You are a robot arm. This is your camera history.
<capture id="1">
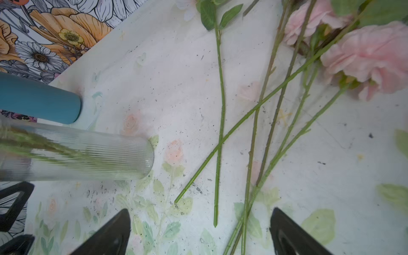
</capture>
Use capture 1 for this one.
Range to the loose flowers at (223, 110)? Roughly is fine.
Approximately 256 mm.
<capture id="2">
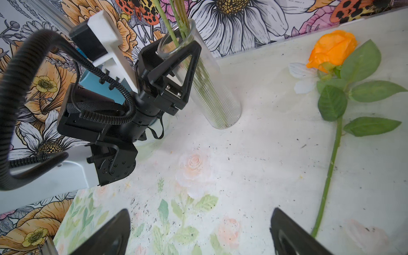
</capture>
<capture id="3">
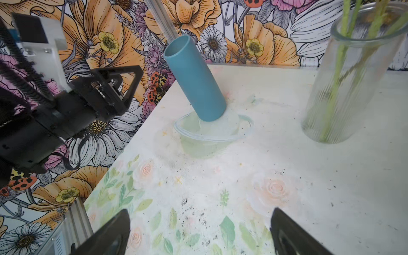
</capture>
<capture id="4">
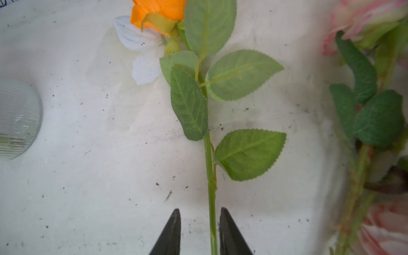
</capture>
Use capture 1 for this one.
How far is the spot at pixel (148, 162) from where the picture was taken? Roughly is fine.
The camera is 296 mm from the spot at pixel (148, 162).
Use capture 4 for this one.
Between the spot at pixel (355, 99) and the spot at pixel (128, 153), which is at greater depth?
The spot at pixel (128, 153) lies farther out.
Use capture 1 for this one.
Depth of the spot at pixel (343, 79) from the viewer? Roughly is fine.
That's 179 mm.
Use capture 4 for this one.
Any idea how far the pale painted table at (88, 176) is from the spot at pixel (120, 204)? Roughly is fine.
44 mm or so.
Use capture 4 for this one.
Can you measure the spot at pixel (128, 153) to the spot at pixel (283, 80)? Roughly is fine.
Around 156 mm.
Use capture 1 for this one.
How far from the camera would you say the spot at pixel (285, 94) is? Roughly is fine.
I'd say 219 mm.
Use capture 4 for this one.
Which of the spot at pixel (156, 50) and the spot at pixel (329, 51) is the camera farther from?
Farther: the spot at pixel (156, 50)
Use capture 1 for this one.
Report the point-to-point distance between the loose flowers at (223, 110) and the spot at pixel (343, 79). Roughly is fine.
Around 161 mm, point to point.
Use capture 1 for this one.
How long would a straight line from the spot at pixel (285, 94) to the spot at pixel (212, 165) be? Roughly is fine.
Close to 158 mm.
